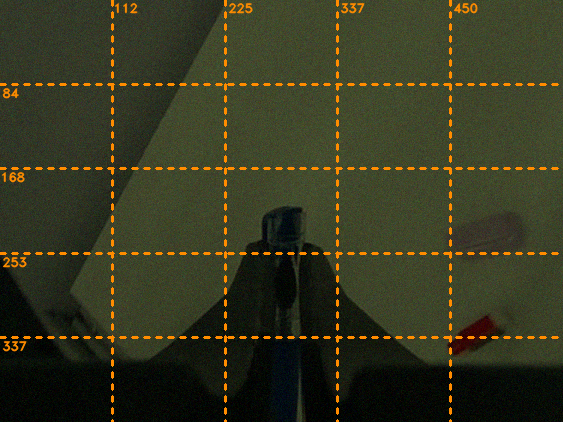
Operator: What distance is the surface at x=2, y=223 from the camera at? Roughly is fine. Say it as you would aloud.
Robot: six hundred forty-three millimetres
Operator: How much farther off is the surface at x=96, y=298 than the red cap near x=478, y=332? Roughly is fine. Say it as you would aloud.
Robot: two hundred eighty-five millimetres
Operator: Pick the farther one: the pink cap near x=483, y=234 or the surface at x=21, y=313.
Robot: the pink cap near x=483, y=234
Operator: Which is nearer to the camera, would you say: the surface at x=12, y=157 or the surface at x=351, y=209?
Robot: the surface at x=351, y=209
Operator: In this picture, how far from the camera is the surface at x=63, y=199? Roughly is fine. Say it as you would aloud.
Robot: six hundred seventy-seven millimetres
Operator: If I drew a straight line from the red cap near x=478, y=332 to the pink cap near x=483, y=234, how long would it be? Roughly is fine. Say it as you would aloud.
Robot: sixty-one millimetres
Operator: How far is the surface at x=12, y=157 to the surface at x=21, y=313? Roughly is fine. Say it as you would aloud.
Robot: four hundred forty-seven millimetres
